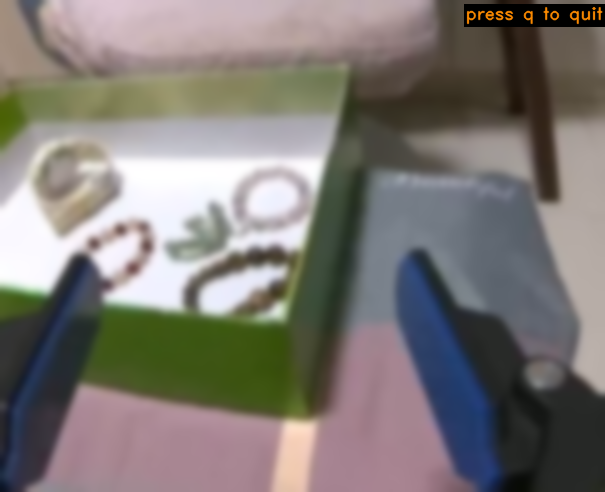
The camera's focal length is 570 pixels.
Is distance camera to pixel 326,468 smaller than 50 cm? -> Yes
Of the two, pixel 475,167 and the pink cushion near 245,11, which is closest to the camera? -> Between pixel 475,167 and the pink cushion near 245,11, the one that comes first in depth is the pink cushion near 245,11.
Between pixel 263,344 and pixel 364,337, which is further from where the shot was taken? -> Between pixel 364,337 and pixel 263,344, the greater distance from the camera belongs to pixel 364,337.
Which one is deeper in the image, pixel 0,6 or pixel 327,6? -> From the camera's viewpoint, the farther of pixel 327,6 and pixel 0,6 is pixel 0,6.
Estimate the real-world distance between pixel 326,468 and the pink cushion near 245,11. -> A string stretched from pixel 326,468 to the pink cushion near 245,11 would measure 35.1 cm.
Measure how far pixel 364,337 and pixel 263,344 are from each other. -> Going straight from pixel 364,337 to pixel 263,344 covers 8.1 cm.
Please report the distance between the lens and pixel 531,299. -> The range from the camera to pixel 531,299 is 29.7 cm.
